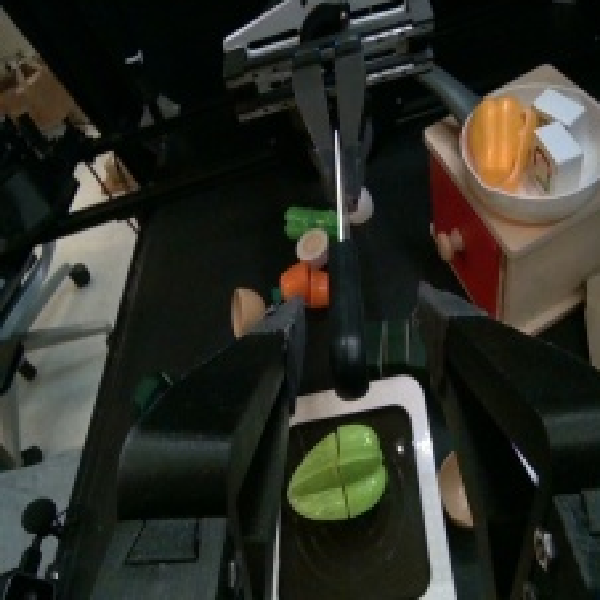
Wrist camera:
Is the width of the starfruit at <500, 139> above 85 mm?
no

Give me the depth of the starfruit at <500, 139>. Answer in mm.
The camera is 310 mm from the starfruit at <500, 139>.

